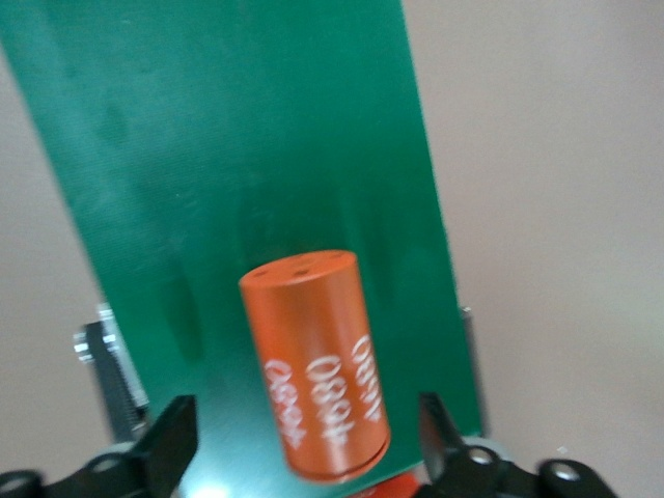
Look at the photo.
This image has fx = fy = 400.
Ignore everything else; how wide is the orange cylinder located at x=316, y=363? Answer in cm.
Somewhere near 4.2 cm.
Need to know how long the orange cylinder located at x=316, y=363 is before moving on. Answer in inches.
About 3.4 in.
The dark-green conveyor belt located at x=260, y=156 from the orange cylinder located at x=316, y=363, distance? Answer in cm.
~8.4 cm
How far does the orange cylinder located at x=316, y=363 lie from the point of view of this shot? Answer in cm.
I'd say 14.1 cm.
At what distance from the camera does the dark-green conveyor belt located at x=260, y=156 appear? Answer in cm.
The depth is 16.2 cm.
